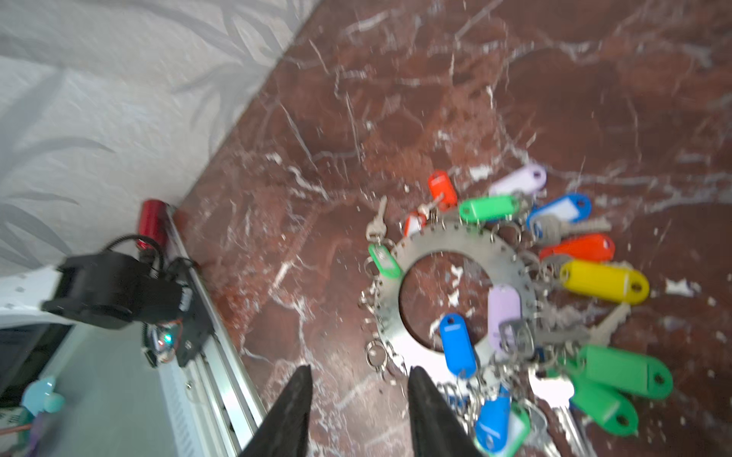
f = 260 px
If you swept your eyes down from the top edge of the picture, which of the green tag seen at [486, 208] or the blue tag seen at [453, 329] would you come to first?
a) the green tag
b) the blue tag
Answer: a) the green tag
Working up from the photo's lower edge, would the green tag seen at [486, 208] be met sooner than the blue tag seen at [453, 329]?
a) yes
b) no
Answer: b) no
